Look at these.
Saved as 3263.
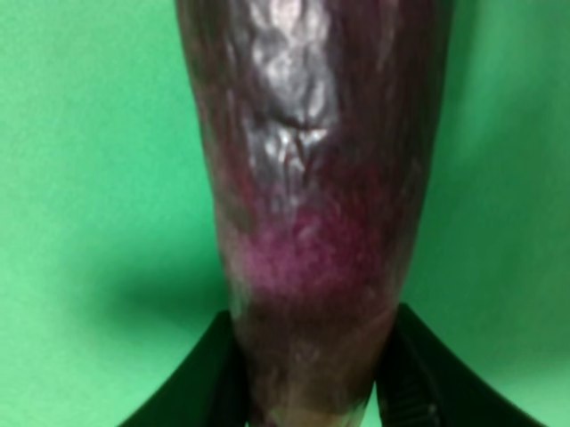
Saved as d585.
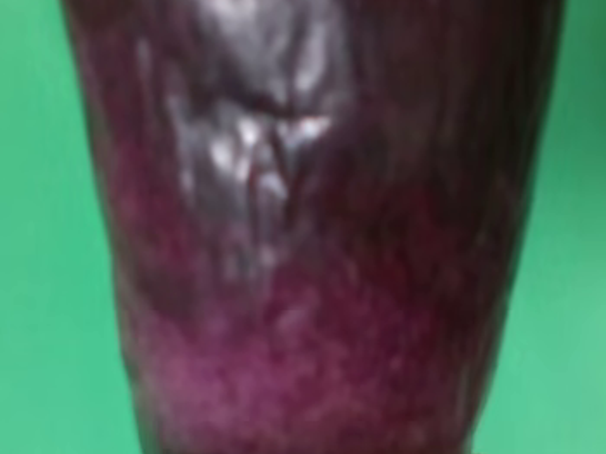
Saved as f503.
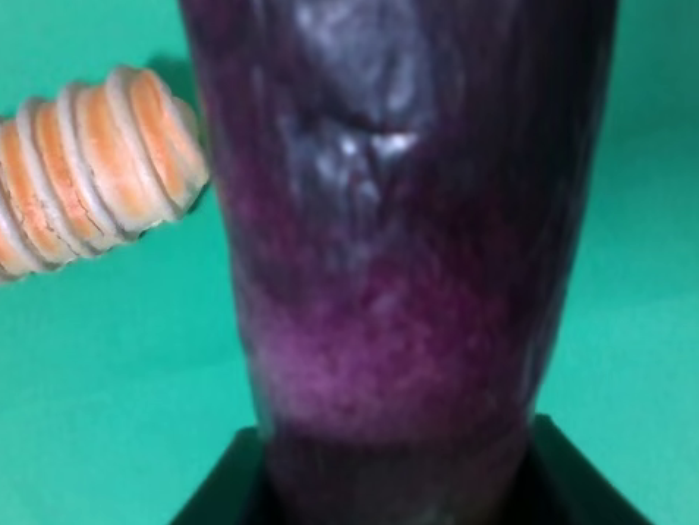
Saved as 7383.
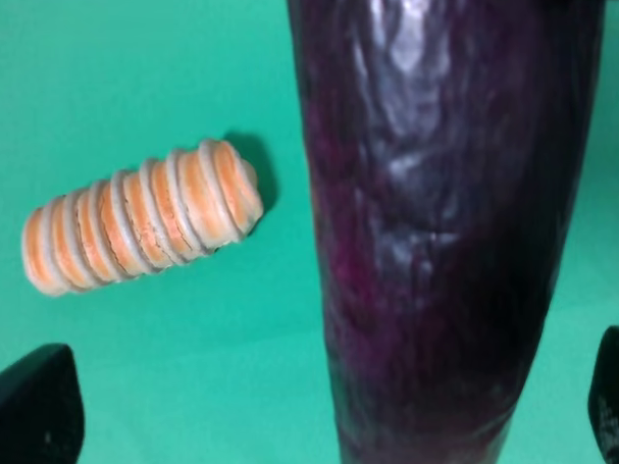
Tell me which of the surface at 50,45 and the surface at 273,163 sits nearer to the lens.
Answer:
surface at 273,163
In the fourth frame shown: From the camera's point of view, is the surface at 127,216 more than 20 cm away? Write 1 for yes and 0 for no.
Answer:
1
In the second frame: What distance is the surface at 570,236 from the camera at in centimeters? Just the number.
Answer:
32.0
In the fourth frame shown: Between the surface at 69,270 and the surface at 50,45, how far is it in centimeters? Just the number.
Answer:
18.2
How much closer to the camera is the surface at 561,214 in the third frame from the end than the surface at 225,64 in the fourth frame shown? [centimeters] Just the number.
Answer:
7.9
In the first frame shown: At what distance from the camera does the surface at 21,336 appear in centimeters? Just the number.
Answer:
13.5
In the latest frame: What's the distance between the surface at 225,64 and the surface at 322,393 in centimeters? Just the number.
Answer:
21.4
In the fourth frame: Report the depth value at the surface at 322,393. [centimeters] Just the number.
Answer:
34.6
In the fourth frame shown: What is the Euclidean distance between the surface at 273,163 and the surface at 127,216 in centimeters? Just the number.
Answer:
9.2
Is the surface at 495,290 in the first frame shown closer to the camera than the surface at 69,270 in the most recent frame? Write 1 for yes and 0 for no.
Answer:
1
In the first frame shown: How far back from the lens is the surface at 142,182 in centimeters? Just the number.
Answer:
12.2
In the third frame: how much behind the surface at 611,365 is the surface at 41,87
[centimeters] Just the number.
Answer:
6.4
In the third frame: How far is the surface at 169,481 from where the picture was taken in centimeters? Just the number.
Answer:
35.0
